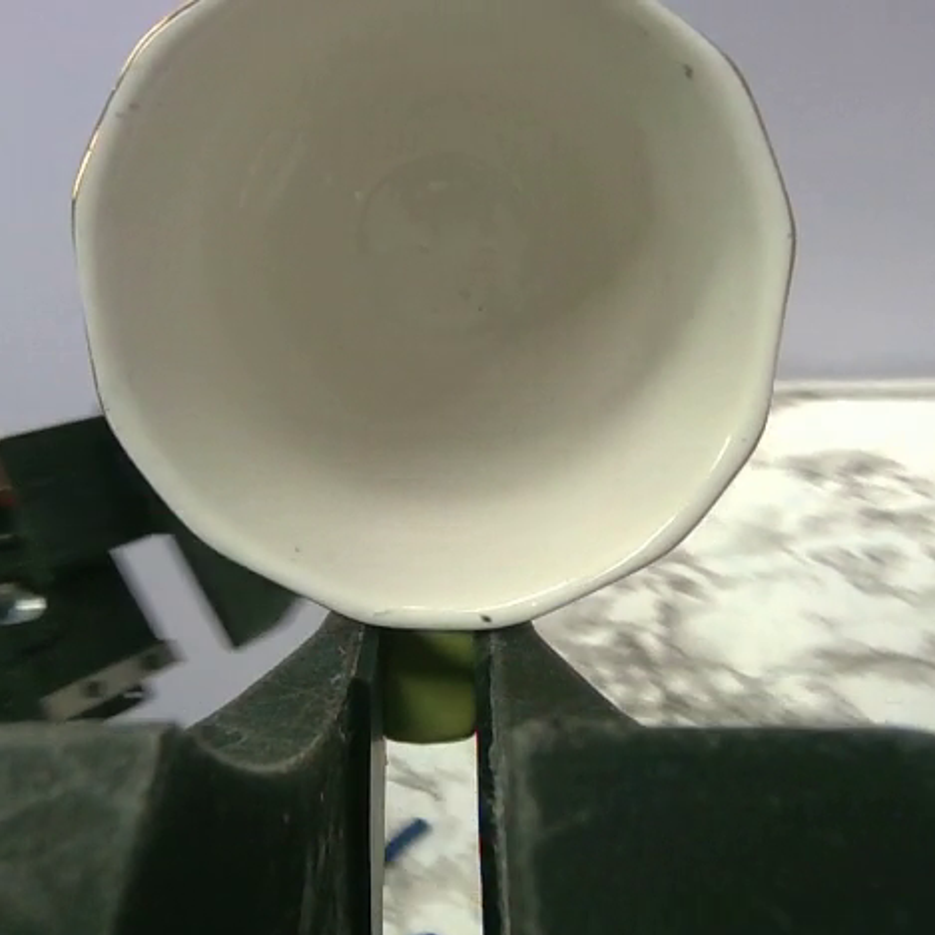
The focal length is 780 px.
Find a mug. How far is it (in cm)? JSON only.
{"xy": [433, 270], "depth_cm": 12.0}
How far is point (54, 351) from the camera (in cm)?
70.0
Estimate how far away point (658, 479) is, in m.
0.10
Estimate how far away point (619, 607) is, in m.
0.71
